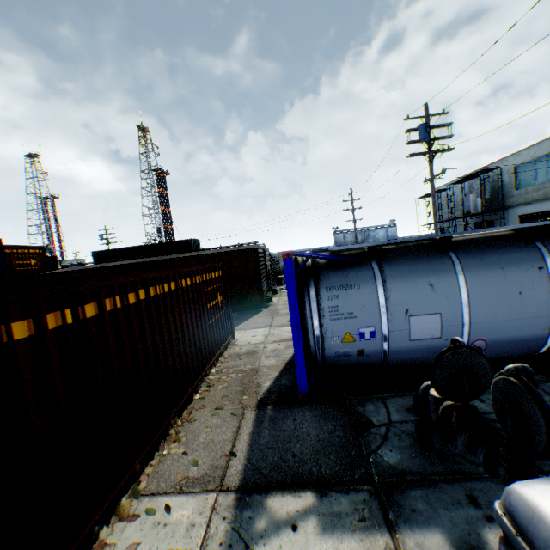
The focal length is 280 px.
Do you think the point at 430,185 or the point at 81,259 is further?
the point at 81,259

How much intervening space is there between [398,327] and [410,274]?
1073 millimetres

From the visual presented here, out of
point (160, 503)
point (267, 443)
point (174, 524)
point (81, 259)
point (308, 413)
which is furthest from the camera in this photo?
point (81, 259)

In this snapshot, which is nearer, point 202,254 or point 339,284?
point 339,284

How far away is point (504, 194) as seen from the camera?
2858 centimetres

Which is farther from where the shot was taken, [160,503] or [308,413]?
[308,413]

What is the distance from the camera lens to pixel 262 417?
202 inches

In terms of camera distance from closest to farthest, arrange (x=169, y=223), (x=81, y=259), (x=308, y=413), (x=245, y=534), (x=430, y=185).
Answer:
(x=245, y=534)
(x=308, y=413)
(x=430, y=185)
(x=169, y=223)
(x=81, y=259)

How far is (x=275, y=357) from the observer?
26.3 ft

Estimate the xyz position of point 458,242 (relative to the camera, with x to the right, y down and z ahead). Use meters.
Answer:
(3.80, -0.67, 5.69)

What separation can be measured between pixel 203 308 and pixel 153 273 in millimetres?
2680

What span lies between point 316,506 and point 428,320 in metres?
3.74

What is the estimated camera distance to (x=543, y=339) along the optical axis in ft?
17.6

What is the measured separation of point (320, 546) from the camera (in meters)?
2.78

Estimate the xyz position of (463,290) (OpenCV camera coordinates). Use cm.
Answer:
(361, 29, 526)

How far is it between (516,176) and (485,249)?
30652mm

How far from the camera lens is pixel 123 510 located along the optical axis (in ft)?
11.4

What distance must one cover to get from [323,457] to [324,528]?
3.34 ft

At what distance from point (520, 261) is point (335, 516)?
5449 millimetres

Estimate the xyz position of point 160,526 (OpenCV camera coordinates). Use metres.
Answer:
(-1.34, 2.93, 3.21)

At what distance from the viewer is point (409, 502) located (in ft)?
10.3

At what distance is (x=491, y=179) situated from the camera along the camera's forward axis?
98.8 ft

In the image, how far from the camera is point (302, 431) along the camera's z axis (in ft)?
15.0
